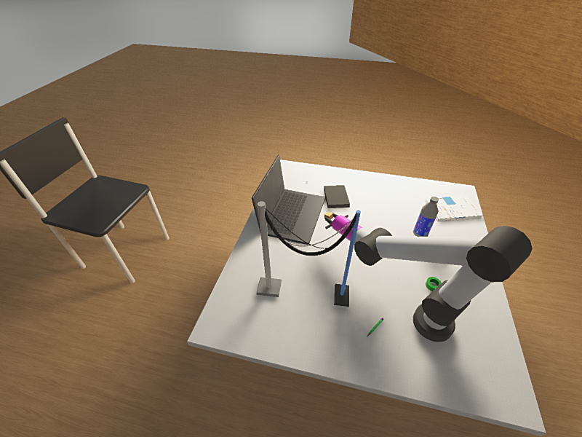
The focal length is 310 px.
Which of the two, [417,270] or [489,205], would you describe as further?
[489,205]

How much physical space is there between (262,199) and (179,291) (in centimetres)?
99.1

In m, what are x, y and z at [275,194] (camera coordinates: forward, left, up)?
(1.388, 0.070, 0.110)

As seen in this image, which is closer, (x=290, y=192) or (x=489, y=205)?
(x=290, y=192)

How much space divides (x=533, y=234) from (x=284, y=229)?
198.5 cm

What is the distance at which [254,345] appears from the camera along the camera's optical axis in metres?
0.963

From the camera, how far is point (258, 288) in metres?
1.094

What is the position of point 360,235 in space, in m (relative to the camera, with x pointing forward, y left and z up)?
(1.056, -0.238, -0.059)

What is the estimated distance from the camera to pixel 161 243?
2165mm

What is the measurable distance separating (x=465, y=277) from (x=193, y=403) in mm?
1329

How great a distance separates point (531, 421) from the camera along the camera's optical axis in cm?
81.4

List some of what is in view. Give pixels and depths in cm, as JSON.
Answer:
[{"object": "box", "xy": [336, 197], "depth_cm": 144.2}, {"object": "book", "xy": [456, 208], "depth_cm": 138.5}, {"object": "laptop", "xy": [287, 206], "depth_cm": 141.1}, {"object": "bottle", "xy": [426, 218], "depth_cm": 120.7}]

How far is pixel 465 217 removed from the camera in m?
1.352

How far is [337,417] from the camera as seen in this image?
140.3 centimetres

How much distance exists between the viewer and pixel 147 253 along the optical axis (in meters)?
2.099

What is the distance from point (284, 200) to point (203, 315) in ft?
2.069

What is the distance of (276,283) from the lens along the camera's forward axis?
43.66 inches

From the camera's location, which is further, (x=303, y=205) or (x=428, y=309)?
(x=303, y=205)
